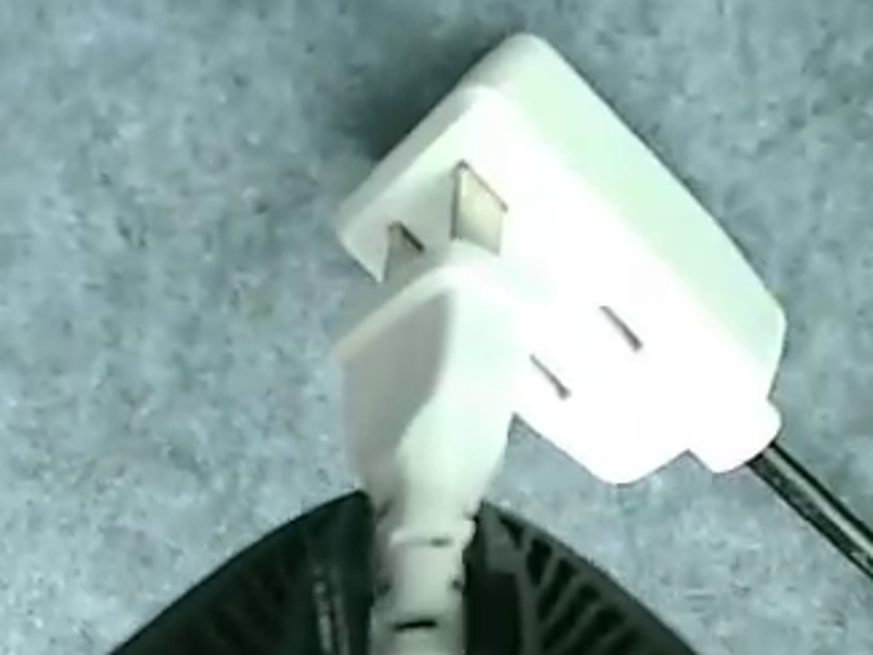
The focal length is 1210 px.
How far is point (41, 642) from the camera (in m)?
0.208
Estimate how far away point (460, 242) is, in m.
0.126
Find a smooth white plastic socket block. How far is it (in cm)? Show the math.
Position in the image: (651, 320)
Edges: (423, 124), (758, 449)
Span in pixels = √((758 - 423)² + (449 - 124)²) = 467 px
Real span ≈ 5.4 cm
Distance from the camera = focal length × real span / span in pixels = 1210 × 5.4 / 467 = 14.0 cm
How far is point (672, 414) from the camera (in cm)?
14.0
